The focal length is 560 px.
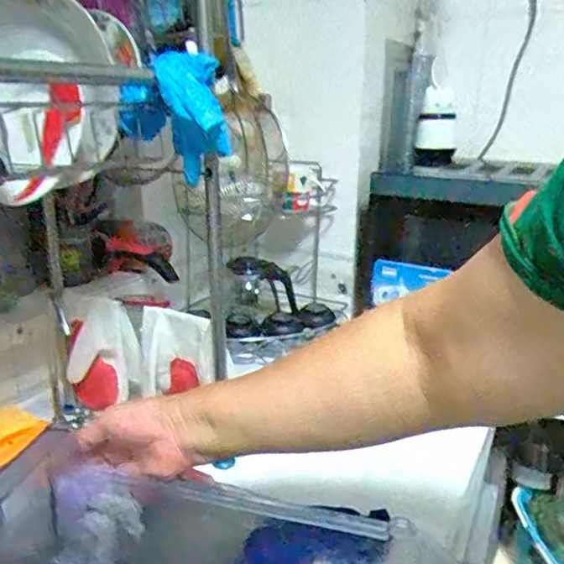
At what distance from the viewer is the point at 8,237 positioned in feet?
2.504

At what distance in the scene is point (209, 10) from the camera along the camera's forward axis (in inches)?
21.38

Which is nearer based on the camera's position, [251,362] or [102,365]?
[102,365]

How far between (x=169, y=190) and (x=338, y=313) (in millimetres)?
382

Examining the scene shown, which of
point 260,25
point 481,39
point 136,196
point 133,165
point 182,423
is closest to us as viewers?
point 182,423

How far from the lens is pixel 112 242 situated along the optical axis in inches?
36.24

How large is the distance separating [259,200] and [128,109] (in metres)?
0.399

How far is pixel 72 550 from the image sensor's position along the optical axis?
1.697 feet

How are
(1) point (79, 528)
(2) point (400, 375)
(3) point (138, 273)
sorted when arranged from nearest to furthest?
(2) point (400, 375), (1) point (79, 528), (3) point (138, 273)

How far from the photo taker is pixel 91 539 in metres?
0.512

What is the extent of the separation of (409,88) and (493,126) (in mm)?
186

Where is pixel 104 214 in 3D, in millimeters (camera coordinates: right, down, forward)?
(-276, -105, 872)

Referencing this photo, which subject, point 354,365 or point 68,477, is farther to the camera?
point 68,477

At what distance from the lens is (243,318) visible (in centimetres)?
99.5

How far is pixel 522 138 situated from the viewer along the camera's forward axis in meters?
1.151

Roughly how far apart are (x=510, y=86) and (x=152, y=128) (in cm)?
84.0

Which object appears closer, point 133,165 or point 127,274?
point 133,165

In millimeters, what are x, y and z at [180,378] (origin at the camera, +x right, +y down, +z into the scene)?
(-129, 123, 712)

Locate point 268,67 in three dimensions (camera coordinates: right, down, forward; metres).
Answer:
(-0.019, -0.289, 0.757)

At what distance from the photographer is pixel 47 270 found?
85.7 cm

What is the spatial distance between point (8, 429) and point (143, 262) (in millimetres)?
374

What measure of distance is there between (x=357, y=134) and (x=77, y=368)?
620 millimetres

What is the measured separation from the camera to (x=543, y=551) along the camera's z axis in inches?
38.25
